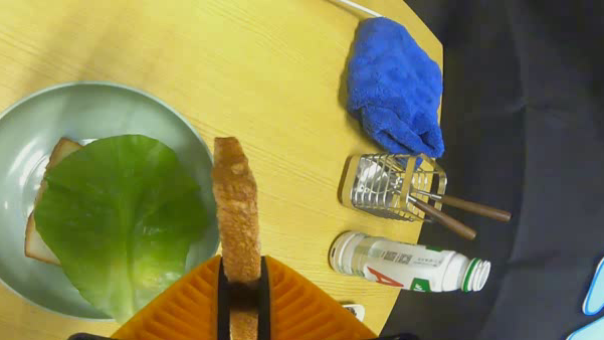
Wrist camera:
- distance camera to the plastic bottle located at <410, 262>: 0.310 meters
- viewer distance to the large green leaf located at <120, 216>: 0.211 meters
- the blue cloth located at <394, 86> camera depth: 0.367 meters
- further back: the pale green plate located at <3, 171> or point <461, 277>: point <461, 277>
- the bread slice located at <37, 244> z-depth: 0.178 meters
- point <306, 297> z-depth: 0.113 meters
